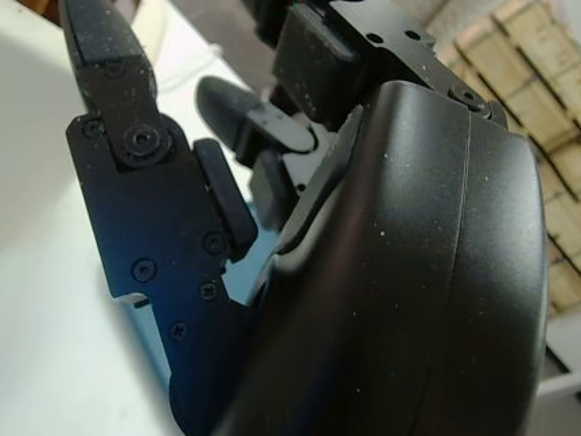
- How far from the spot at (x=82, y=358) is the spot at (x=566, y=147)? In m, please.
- approximately 2.874 metres
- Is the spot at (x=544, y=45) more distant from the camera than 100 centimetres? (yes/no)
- yes
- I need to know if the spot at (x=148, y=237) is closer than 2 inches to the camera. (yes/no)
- no
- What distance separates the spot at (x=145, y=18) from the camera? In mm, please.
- approximately 193 millimetres
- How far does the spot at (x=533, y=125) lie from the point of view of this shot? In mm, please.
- approximately 2483 millimetres
